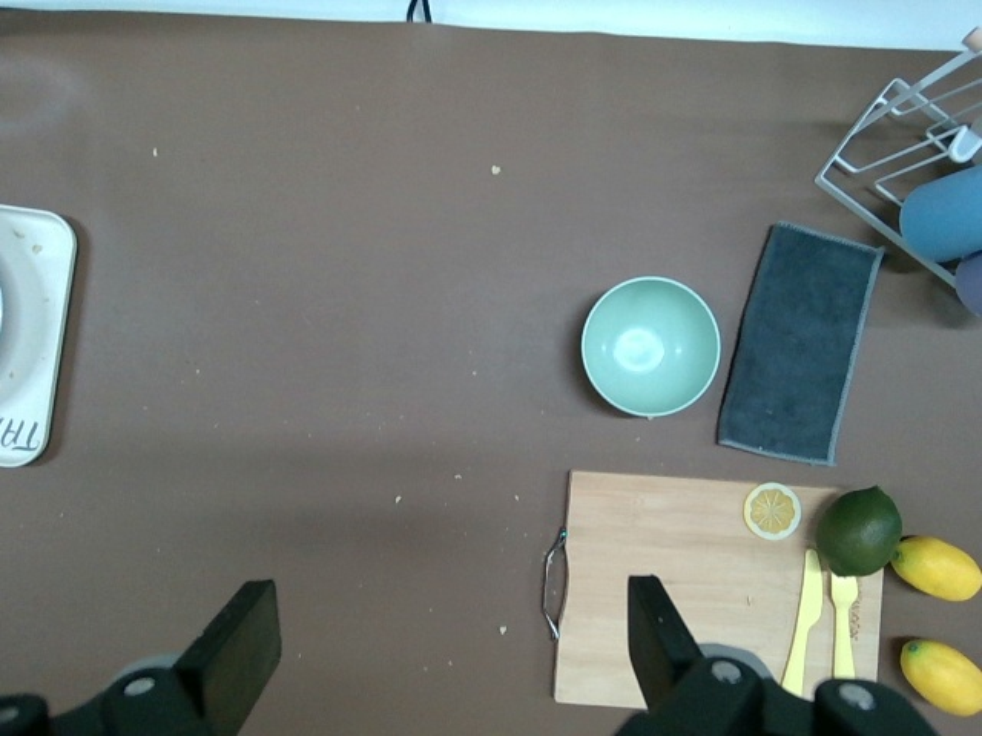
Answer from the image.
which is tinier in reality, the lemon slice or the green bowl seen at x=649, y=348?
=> The lemon slice
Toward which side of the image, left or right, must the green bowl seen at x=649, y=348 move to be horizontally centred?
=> Left
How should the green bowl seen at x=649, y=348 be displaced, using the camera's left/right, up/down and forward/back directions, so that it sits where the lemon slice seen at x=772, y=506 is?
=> 0.126 m to the right / 0.161 m down / 0.001 m back
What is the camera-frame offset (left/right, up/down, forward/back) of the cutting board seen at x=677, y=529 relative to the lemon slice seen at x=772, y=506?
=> 0.097 m to the left / 0.023 m down / 0.001 m forward
